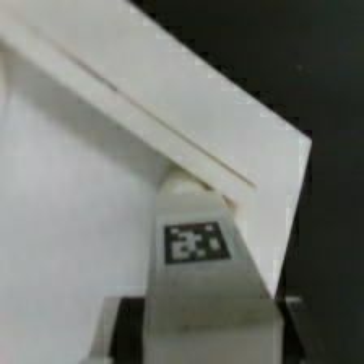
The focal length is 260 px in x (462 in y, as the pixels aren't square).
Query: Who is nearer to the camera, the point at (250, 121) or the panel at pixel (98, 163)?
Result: It's the point at (250, 121).
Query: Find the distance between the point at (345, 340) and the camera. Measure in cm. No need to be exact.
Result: 16 cm or so.
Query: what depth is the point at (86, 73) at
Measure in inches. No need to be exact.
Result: The camera is 4 in from the point at (86, 73).
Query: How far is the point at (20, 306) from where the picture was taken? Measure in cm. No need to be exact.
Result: 14 cm, roughly.
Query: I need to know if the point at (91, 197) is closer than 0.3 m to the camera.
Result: Yes
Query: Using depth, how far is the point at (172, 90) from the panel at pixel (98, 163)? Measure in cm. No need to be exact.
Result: That's roughly 5 cm.
